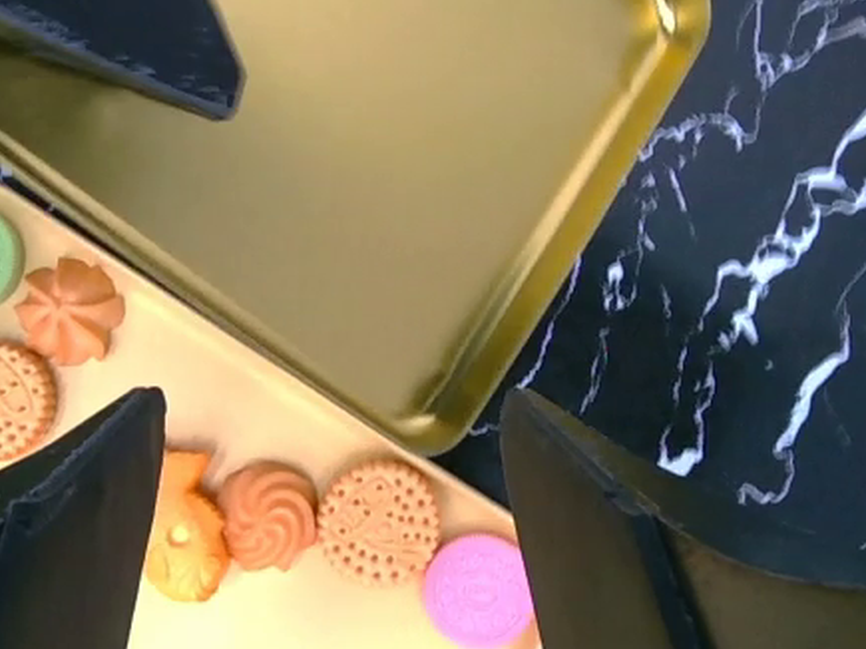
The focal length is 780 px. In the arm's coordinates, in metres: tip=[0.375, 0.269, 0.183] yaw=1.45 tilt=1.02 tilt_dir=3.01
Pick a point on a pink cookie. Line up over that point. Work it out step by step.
Pink cookie: pixel (478, 602)
Where the gripper would land: (329, 419)
Error right in the image ≈ 0.057 m
Error up in the image ≈ -0.070 m
Image right, in the arm's axes = (cos(yaw), sin(yaw)) = (cos(1.45), sin(1.45)) = (0.121, 0.993)
Image up, in the arm's axes = (-sin(yaw), cos(yaw)) = (-0.993, 0.121)
Move = error right × image right + error up × image up = 0.057 × (0.121, 0.993) + (-0.070) × (-0.993, 0.121) = (0.076, 0.048) m
Goal = tip + move = (0.375, 0.269) + (0.076, 0.048) = (0.451, 0.317) m
Length of the move = √(0.076² + 0.048²) = 0.090 m
Lined up before moving (within 0.02 m)? 0.090 ≥ 0.02, so no
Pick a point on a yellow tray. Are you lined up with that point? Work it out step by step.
Yellow tray: pixel (464, 10)
Where the gripper would land: (329, 419)
Error right in the image ≈ 0.041 m
Error up in the image ≈ 0.120 m
Image right, in the arm's axes = (cos(yaw), sin(yaw)) = (cos(1.45), sin(1.45)) = (0.121, 0.993)
Image up, in the arm's axes = (-sin(yaw), cos(yaw)) = (-0.993, 0.121)
Move = error right × image right + error up × image up = 0.041 × (0.121, 0.993) + 0.120 × (-0.993, 0.121) = (-0.114, 0.055) m
Goal = tip + move = (0.375, 0.269) + (-0.114, 0.055) = (0.261, 0.324) m
Length of the move = √((-0.114)² + 0.055²) = 0.127 m
Lined up (within 0.02 m)? 0.127 ≥ 0.02, so no
